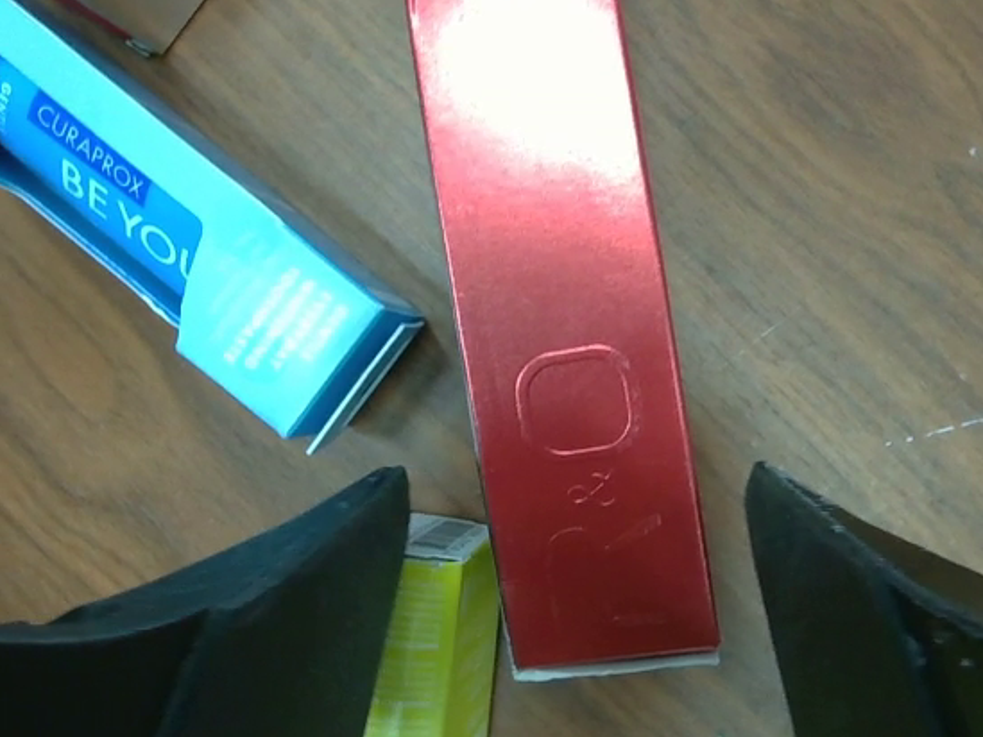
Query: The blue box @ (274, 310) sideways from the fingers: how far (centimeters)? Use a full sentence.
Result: The side offset from the fingertips to the blue box @ (274, 310) works out to 6.4 cm left.
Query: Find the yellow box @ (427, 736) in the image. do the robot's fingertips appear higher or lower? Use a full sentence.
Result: The robot's fingertips are higher in the image.
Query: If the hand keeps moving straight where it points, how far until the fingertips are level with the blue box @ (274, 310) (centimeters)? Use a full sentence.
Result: The gripper's remaining advance to be level with the blue box @ (274, 310) is 2.8 cm.
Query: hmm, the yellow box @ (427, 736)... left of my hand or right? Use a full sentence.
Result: Compared with the jaws, the yellow box @ (427, 736) is off to the left.
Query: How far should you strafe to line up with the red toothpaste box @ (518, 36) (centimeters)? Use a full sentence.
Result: Measured left/right from the fingertips, the red toothpaste box @ (518, 36) sits 1.0 cm left.
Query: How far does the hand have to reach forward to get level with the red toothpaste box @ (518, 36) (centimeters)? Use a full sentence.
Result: Along the tool axis, the red toothpaste box @ (518, 36) sits beyond the tool tip by 5.0 cm.
